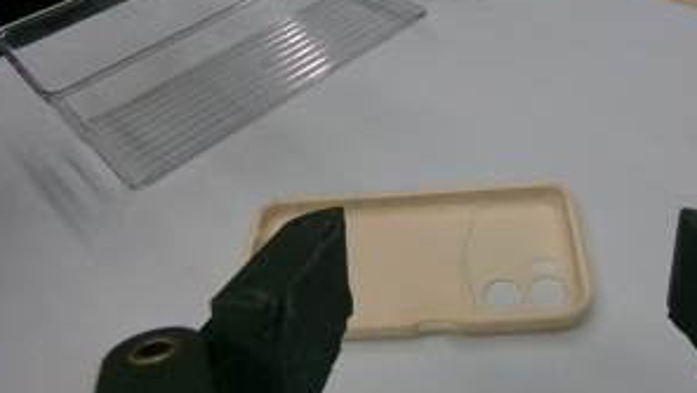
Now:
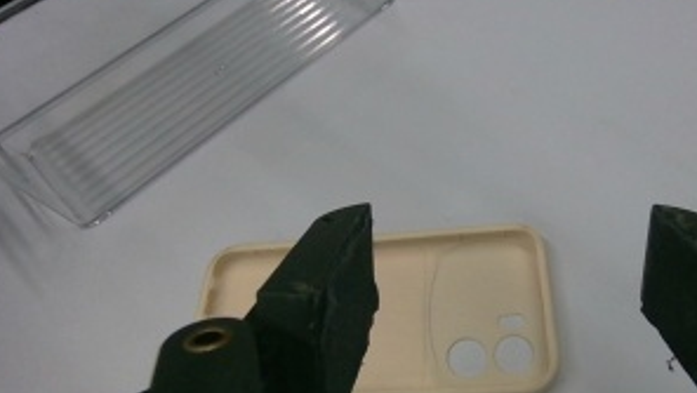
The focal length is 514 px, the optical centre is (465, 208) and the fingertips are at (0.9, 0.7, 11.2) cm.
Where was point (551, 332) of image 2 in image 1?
[583, 272]
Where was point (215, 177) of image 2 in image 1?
[260, 148]
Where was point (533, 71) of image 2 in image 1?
[557, 70]
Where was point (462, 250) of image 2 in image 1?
[495, 207]
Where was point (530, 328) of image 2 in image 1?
[563, 271]
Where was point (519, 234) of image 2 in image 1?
[549, 191]
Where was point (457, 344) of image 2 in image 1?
[493, 284]
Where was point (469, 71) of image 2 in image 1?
[498, 69]
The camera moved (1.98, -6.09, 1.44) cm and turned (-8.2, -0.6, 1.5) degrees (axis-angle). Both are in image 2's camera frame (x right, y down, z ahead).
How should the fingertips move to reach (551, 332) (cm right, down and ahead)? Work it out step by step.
In image 1: (583, 272)
Lens distortion: small
With the camera's turn undone = (583, 272) rotated by (8.2, 0.6, -1.5) degrees = (589, 195)
Parallax in y = 195 - 332 = -137 px
Pixels from centre = 195 - 208 = -13 px
Depth = (focal length · move down - pixels from centre · move ahead) / parallax = (514 · (-6.09) - (-13) · 1.44) / (-137) = (-3130.26 - (-18.72)) / (-137) = -3111.54 / (-137) = 22.7 cm
Right of the camera = (x - centre x) · depth / focal length = (551 - 465) · 22.7 / 514 = 3.8 cm
Down from the camera = (y - centre y) · depth / focal length = (332 - 208) · 22.7 / 514 = 5.5 cm
From the fingertips = (right, down, depth) - fingertips = (3.8, 5.5, 22.7) - (0.9, 0.7, 11.2) = (2.9, 4.8, 11.5) cm
Between the fingers? no
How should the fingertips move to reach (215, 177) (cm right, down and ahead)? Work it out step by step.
In image 1: (260, 148)
Lens distortion: small
With the camera's turn undone = (260, 148) rotated by (8.2, 0.6, -1.5) degrees = (258, 78)
Parallax in y = 78 - 177 = -99 px
Pixels from centre = 78 - 208 = -130 px
Depth = (focal length · move down - pixels from centre · move ahead) / parallax = (514 · (-6.09) - (-130) · 1.44) / (-99) = (-3130.26 - (-187.2)) / (-99) = -2943.06 / (-99) = 29.7 cm
Right of the camera = (x - centre x) · depth / focal length = (215 - 465) · 29.7 / 514 = -14.4 cm
Down from the camera = (y - centre y) · depth / focal length = (177 - 208) · 29.7 / 514 = -1.8 cm
From the fingertips = (right, down, depth) - fingertips = (-14.4, -1.8, 29.7) - (0.9, 0.7, 11.2) = (-15.3, -2.5, 18.5) cm
Between the fingers? no
